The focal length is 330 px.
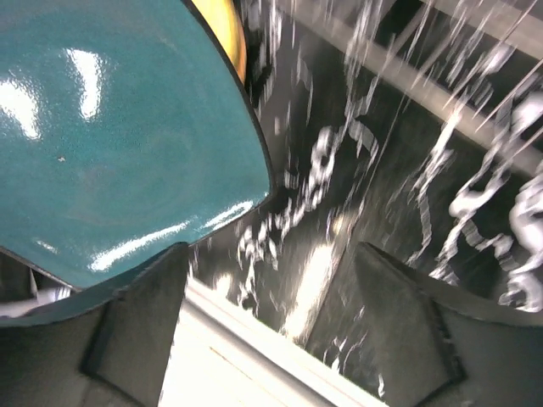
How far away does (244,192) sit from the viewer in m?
0.230

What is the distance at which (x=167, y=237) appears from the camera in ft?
0.781

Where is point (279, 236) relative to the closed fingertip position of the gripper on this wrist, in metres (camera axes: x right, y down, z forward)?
(0.006, 0.011, 0.186)

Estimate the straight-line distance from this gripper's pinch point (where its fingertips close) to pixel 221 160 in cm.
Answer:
8.7

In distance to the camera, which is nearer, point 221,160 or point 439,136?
point 221,160

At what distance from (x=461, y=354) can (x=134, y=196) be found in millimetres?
202

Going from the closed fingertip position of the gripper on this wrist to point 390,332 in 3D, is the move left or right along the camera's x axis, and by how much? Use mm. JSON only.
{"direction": "right", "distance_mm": 38}

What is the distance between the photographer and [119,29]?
16.1 centimetres

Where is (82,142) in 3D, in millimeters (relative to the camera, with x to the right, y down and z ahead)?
(-111, -37, 190)

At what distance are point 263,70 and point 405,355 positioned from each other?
32.9 cm

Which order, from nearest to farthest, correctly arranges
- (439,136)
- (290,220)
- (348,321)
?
(439,136), (348,321), (290,220)

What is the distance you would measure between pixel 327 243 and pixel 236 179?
0.409 feet

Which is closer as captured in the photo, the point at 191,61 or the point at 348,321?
the point at 191,61

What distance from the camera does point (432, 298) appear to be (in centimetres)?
8.3

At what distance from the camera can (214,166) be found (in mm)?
215

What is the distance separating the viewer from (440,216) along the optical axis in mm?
261

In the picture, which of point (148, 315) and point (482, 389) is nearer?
point (482, 389)

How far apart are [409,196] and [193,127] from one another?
7.14 inches

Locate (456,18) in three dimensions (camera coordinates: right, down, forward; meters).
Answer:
(0.145, -0.152, 0.263)

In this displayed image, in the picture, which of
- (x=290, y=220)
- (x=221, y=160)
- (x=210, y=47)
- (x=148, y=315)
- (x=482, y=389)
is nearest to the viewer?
(x=482, y=389)

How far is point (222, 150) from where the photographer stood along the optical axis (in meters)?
0.209

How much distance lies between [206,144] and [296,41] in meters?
0.197

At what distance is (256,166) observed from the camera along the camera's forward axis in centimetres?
22.0

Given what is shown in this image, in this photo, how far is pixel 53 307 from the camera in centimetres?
7.7

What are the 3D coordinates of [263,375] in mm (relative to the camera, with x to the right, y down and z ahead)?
(-12, 170, 334)

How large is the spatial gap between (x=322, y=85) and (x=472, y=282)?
21.5 cm

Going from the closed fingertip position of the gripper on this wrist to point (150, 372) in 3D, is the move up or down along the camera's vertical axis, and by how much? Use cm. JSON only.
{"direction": "down", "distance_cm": 3.2}
